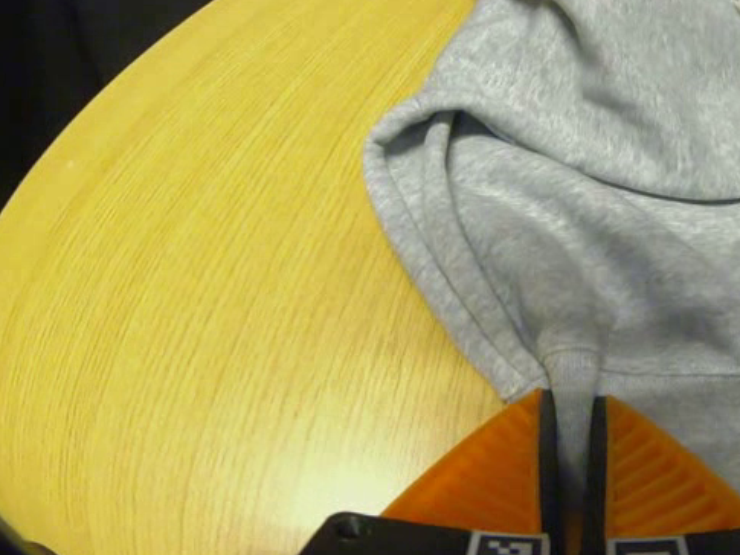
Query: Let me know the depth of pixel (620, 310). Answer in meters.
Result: 0.146m from the camera.
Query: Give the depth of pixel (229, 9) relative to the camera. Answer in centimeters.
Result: Depth: 31.6cm.
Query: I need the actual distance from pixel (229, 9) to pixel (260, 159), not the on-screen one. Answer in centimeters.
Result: About 19.4cm.
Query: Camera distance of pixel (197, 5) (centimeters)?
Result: Maybe 51.8cm.
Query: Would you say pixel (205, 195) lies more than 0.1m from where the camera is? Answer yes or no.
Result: yes
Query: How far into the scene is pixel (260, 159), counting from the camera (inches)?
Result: Maybe 8.9in.
